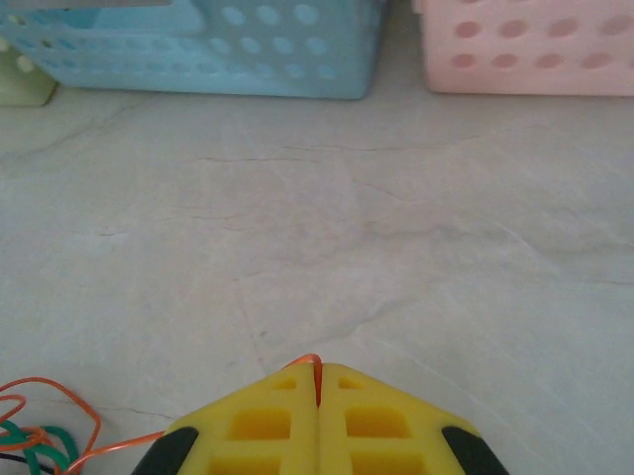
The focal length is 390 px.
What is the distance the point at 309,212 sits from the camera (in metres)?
0.173

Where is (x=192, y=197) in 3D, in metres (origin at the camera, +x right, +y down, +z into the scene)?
(-0.059, -0.021, 0.192)

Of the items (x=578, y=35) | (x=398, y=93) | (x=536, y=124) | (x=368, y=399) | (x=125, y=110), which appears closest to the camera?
(x=368, y=399)

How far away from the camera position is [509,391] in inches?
5.16

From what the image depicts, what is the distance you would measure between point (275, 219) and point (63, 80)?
6.52 inches

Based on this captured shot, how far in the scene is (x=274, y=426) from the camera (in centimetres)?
7.3

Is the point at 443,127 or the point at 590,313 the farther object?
the point at 443,127

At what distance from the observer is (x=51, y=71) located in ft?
0.732

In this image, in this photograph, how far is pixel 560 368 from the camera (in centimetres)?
12.9

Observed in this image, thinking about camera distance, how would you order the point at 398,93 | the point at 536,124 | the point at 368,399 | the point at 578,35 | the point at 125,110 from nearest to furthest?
the point at 368,399, the point at 578,35, the point at 536,124, the point at 398,93, the point at 125,110

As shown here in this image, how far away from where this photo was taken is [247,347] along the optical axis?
16.0 centimetres

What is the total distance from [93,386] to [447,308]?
0.156m

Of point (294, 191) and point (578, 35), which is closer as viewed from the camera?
point (578, 35)

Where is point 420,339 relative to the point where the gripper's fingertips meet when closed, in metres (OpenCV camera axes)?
(0.039, 0.002, 0.051)

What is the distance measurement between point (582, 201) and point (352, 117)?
0.331 feet

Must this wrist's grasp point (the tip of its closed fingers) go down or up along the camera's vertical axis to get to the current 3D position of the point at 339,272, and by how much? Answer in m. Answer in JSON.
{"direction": "up", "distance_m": 0.021}

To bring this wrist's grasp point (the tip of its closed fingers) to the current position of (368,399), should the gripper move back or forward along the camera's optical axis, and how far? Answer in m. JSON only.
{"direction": "back", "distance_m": 0.020}

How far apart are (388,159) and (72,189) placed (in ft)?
0.572

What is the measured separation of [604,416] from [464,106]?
0.126 meters

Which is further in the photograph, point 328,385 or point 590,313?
point 590,313

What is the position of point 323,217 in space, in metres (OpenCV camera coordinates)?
(0.005, -0.009, 0.170)

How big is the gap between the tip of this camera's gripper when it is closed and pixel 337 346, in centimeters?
5.9

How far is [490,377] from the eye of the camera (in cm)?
13.4

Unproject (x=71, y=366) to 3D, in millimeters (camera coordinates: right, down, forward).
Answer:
(-112, 60, 179)

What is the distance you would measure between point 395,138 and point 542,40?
0.063 meters

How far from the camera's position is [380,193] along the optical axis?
0.167m

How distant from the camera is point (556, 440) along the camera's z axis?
0.123m
